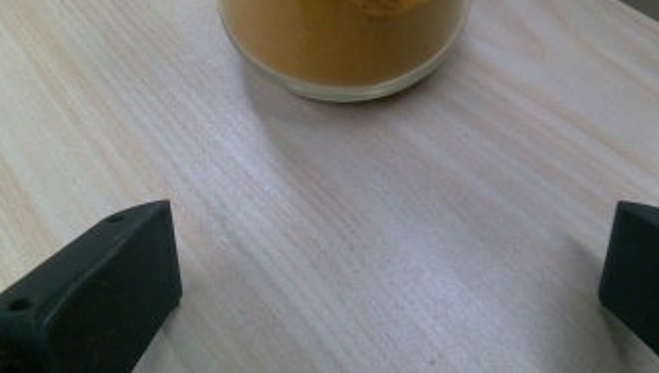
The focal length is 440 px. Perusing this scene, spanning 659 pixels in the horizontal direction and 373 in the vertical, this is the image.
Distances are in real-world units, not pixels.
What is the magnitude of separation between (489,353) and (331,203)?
0.060 metres

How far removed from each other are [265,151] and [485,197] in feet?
0.232

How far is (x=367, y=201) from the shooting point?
133 millimetres

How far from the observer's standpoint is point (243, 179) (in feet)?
0.451

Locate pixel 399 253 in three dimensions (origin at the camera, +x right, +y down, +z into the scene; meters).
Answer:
(0.020, 0.019, 0.125)

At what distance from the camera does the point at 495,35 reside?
0.161 meters

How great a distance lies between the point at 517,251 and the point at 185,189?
0.331 feet

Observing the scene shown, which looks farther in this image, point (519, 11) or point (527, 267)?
point (519, 11)

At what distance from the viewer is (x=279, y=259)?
0.125m

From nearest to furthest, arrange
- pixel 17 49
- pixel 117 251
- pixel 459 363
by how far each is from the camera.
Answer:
pixel 117 251, pixel 459 363, pixel 17 49

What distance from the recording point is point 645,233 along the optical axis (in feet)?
0.256

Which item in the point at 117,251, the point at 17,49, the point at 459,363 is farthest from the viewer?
the point at 17,49

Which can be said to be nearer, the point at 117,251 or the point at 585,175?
the point at 117,251

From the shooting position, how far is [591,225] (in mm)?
127

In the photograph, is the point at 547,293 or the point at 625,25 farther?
the point at 625,25

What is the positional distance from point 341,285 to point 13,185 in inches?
4.19

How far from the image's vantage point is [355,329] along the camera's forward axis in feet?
0.379

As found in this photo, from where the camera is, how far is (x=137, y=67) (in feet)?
0.524

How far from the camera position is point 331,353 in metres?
0.113

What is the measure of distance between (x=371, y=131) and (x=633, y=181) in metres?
0.085

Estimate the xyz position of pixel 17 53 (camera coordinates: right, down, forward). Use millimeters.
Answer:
(-113, -48, 162)

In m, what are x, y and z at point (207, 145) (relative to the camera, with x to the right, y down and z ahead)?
(-0.039, -0.013, 0.142)

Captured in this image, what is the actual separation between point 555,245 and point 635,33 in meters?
0.100
